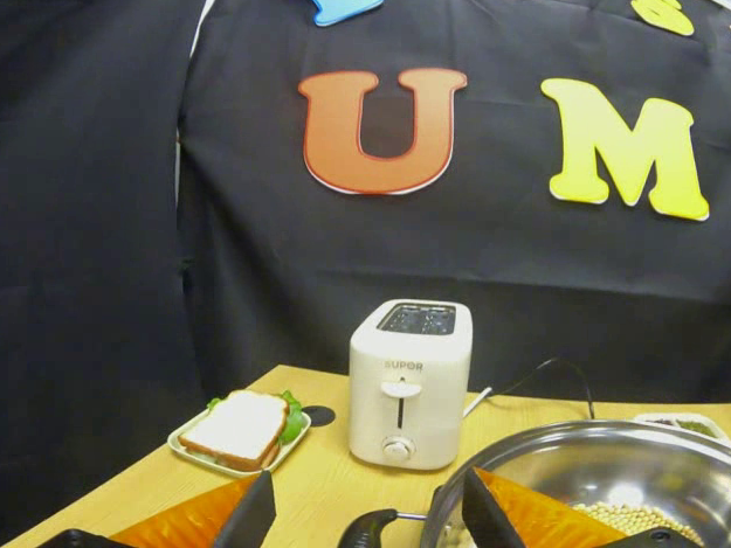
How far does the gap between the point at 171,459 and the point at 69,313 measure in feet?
1.190

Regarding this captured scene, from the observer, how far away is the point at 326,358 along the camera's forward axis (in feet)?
2.214

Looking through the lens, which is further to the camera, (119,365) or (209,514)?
(119,365)

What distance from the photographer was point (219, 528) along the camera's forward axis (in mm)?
82

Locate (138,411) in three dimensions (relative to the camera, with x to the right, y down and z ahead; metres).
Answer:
(-0.434, 0.278, 0.566)

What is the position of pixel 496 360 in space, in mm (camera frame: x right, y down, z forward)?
(228, 166, 602)

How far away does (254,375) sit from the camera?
70.8 cm

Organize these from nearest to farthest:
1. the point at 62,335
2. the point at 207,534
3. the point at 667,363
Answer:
the point at 207,534 → the point at 62,335 → the point at 667,363

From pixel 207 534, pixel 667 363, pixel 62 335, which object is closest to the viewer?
pixel 207 534

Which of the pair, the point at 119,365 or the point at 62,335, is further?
the point at 119,365

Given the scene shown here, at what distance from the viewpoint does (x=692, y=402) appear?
1.619ft

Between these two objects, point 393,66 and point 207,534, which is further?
point 393,66

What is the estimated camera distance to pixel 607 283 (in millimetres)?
558

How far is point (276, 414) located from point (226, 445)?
8.0 cm

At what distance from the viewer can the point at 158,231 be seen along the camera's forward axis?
630mm

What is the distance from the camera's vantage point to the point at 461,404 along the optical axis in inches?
13.17

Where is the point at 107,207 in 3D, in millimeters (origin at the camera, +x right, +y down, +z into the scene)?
(-457, -151, 543)

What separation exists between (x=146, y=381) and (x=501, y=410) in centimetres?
61.9

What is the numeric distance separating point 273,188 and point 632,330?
72.4 centimetres

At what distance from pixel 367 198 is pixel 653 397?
0.701 metres

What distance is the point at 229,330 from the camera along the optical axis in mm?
699

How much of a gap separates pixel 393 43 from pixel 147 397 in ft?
2.980

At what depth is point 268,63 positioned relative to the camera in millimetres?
652
